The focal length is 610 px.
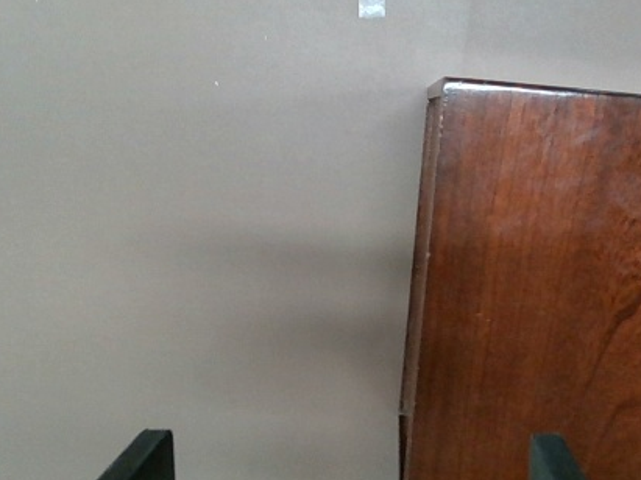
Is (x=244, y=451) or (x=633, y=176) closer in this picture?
(x=633, y=176)

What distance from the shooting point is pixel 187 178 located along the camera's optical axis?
61.1cm

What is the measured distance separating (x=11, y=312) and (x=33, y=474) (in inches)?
7.23

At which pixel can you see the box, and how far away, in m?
[621, 326], 0.382 m

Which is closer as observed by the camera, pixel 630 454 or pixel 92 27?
pixel 630 454

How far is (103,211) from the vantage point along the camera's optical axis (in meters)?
0.628

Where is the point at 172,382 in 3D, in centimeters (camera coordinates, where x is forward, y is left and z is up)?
(65.8, 15.3, -14.9)

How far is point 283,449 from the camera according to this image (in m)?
0.659

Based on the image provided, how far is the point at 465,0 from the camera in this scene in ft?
1.790

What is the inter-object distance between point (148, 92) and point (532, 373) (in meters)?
0.434

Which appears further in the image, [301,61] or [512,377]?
[301,61]

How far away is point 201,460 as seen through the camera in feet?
2.206

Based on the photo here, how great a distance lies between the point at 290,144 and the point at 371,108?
86 millimetres

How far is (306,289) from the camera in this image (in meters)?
0.620

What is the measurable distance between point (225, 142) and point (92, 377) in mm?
288

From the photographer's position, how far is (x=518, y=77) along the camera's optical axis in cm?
55.4

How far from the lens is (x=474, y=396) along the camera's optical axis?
1.321 feet

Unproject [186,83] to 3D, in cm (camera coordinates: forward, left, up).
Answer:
(59.2, 12.7, 15.1)
